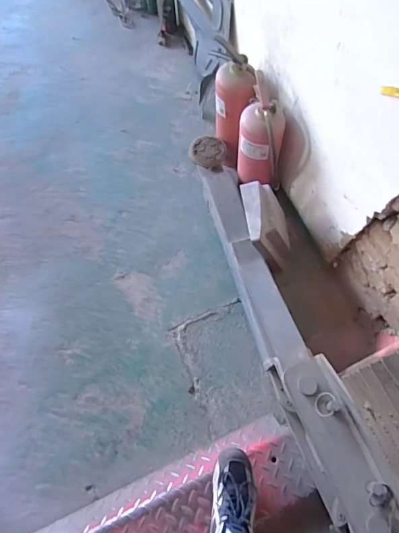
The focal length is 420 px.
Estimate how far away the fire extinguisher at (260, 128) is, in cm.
127.0
